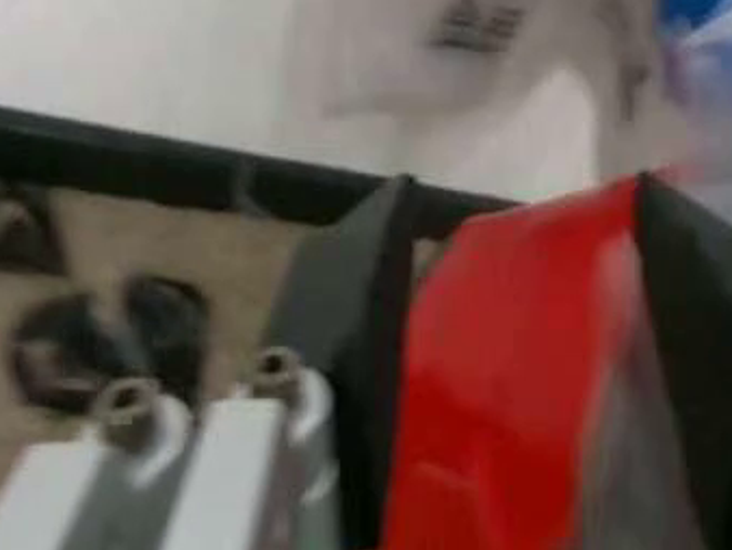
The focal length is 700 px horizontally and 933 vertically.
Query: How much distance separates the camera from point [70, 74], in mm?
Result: around 447 mm
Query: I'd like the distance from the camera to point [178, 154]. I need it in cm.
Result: around 50.1 cm
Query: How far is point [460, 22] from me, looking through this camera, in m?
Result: around 0.367 m
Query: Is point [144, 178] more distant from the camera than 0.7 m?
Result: no
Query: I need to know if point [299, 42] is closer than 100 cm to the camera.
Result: yes
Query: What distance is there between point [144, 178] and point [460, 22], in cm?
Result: around 25.1 cm
